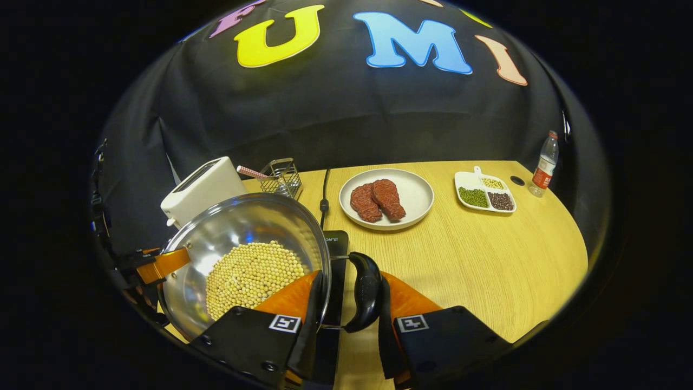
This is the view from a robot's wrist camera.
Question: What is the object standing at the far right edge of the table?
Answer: It is a clear plastic drink bottle with a red label.

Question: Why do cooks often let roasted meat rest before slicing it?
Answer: Resting helps the meat keep more of its juices when it is cut.

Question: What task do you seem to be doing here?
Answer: Handling a metal pan of pale, round beans

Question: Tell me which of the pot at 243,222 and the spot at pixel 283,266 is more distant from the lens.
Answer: the pot at 243,222

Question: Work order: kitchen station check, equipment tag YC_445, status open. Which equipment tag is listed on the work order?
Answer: The equipment tag listed is YC_445.

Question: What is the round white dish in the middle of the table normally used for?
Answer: It is normally used for holding or serving food.

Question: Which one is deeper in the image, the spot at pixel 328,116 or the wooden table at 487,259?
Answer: the spot at pixel 328,116

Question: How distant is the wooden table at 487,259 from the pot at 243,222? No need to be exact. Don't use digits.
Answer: forty-two centimetres

